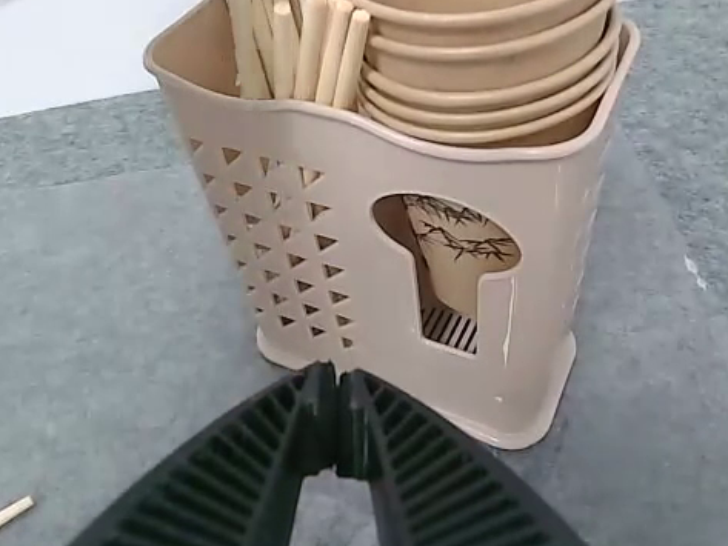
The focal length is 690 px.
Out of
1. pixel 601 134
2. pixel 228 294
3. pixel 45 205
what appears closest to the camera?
pixel 601 134

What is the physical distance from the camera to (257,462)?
10.5 centimetres

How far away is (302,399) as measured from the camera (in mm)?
120

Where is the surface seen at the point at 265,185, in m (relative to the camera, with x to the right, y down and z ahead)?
(-0.034, -0.031, 0.241)

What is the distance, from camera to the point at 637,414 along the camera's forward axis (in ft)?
0.985

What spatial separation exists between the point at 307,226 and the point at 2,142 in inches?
12.92

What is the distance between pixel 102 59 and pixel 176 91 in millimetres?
309

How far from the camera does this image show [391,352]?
294mm

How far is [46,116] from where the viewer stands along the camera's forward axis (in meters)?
0.497

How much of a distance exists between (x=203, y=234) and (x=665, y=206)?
10.23 inches

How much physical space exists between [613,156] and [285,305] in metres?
0.229

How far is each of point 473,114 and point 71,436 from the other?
243mm

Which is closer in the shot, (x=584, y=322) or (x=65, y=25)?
(x=584, y=322)

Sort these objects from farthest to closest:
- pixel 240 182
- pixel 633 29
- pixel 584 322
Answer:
pixel 584 322
pixel 240 182
pixel 633 29

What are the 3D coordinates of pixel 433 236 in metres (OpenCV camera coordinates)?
(0.023, -0.012, 0.229)

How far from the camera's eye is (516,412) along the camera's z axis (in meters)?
0.287

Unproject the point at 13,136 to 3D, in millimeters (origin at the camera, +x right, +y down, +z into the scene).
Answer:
(-240, -94, 483)

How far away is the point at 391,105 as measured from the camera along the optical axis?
187mm

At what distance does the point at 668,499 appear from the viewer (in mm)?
275

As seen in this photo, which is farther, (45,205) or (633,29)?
(45,205)

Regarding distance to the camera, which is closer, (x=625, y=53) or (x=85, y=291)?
(x=625, y=53)

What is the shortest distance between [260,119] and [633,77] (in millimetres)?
337

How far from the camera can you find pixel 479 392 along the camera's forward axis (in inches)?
11.25
